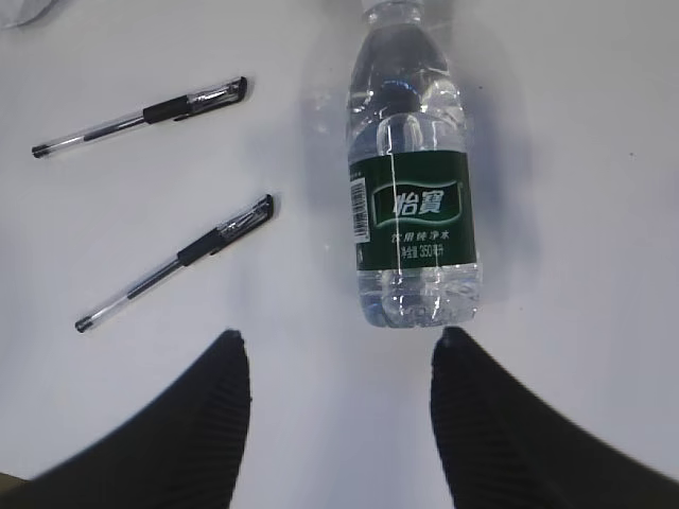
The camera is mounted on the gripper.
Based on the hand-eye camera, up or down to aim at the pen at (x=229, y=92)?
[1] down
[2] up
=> [2]
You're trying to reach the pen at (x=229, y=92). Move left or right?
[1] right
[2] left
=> [2]
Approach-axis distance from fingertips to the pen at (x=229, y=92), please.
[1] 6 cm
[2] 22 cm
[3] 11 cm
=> [2]
